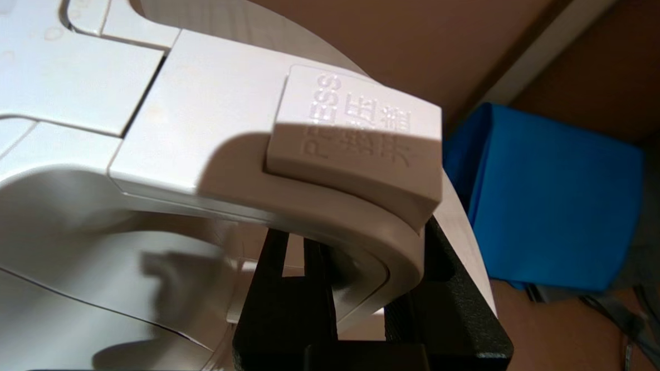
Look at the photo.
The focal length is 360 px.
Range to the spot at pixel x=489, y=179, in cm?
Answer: 48.3
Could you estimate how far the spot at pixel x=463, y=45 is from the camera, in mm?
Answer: 498
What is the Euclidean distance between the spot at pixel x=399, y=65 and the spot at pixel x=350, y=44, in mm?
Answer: 88
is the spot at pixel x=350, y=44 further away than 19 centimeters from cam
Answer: yes
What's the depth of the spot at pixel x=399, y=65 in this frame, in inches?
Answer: 20.6
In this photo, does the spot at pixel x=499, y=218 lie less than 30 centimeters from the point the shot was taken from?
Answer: no
